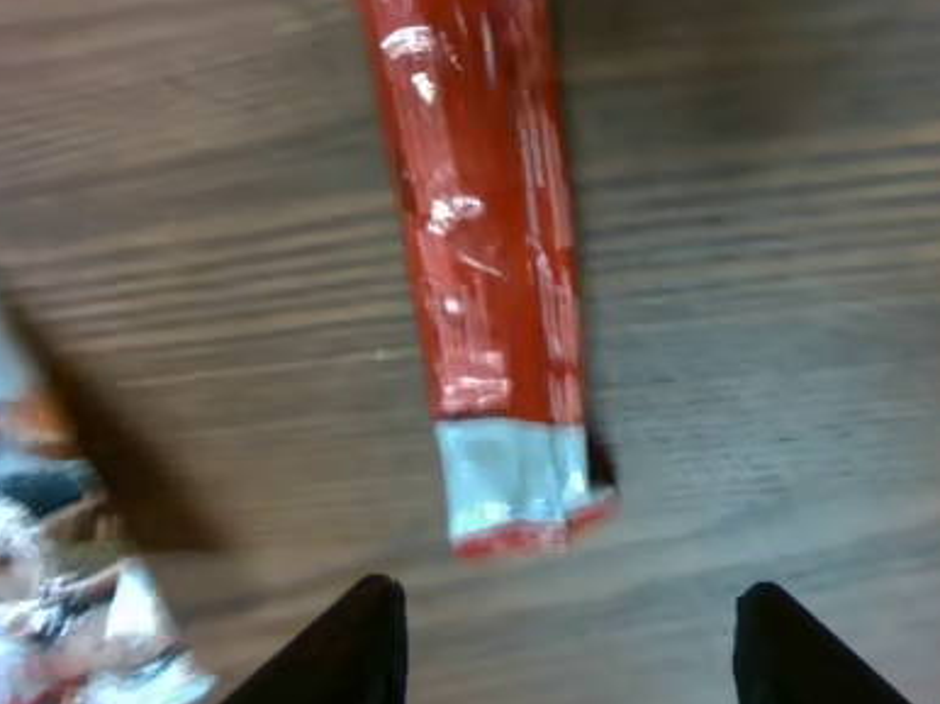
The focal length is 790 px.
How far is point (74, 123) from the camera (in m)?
0.138
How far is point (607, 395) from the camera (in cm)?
15.2
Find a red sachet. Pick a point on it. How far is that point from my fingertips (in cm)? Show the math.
Where the fingertips would meet: at (576, 620), depth ~ 9.5 cm
Red sachet: at (476, 215), depth ~ 13.2 cm
Forward = object depth - fingertip depth = 13.2 - 9.5 = 3.7 cm
Right of the fingertips ~ -1.7 cm
Down from the fingertips ~ -5.4 cm
Distance = sqrt(forward**2 + right**2 + down**2) = sqrt(3.7**2 + (-1.7)**2 + (-5.4)**2) = 6.8 cm
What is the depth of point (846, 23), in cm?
11.9
